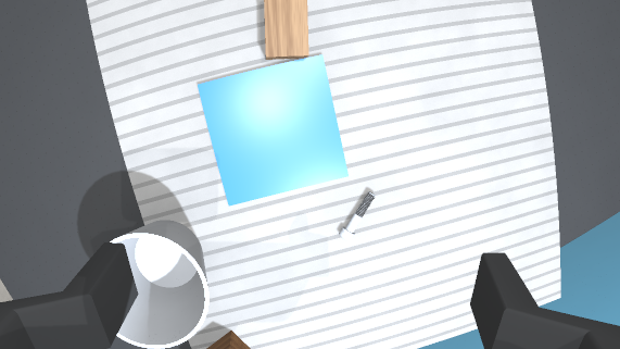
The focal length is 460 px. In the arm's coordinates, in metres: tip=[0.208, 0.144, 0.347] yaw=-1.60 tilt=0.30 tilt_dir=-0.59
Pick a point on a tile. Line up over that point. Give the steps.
Tile: at (274, 129)
Where the gripper would land: (274, 149)
Error right in the picture: about 0.000 m
Error up in the picture: about 0.015 m
Picture right, in the arm's axes = (cos(yaw), sin(yaw)) = (cos(-1.60), sin(-1.60)) = (-0.029, -1.000)
Picture up, in the arm's axes = (-sin(yaw), cos(yaw)) = (1.000, -0.029)
Move = error right * picture right + error up * picture up = 0.000 * (-0.029, -1.000) + 0.015 * (1.000, -0.029) = (0.015, 0.000) m
Target = tip + move = (0.208, 0.144) + (0.015, 0.000) = (0.223, 0.144) m
Distance to move = sqrt(0.015^2 + 0.000^2) = 0.015 m
Already lined up (within 0.02 m)? 0.015 < 0.02, so yes
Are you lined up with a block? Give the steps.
Block: at (286, 25)
Where the gripper would land: (274, 149)
Error right in the picture: about 0.007 m
Error up in the picture: about 0.095 m
Picture right, in the arm's axes = (cos(yaw), sin(yaw)) = (cos(-1.60), sin(-1.60)) = (-0.029, -1.000)
Picture up, in the arm's axes = (-sin(yaw), cos(yaw)) = (1.000, -0.029)
Move = error right * picture right + error up * picture up = 0.007 * (-0.029, -1.000) + 0.095 * (1.000, -0.029) = (0.095, -0.010) m
Target = tip + move = (0.208, 0.144) + (0.095, -0.010) = (0.303, 0.134) m
Distance to move = sqrt(0.095^2 + (-0.010)^2) = 0.096 m
Lined up (within 0.02 m)? 0.096 >= 0.02, so no
